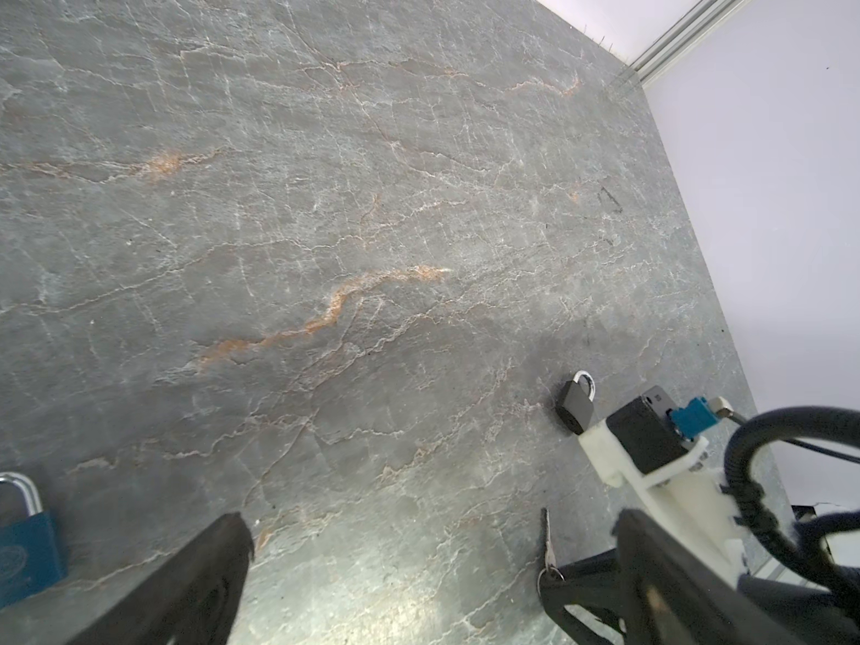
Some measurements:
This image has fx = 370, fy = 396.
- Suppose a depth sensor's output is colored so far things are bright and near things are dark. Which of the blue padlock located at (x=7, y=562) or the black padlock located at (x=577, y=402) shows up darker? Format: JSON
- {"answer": "the blue padlock"}
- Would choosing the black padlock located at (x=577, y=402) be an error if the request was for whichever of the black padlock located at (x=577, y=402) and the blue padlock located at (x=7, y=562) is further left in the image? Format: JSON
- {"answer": "yes"}
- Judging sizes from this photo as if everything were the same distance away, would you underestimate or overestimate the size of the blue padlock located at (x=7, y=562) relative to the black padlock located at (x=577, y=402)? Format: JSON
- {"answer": "overestimate"}
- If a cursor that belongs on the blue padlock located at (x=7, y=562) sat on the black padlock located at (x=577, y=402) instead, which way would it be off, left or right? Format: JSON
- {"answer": "right"}
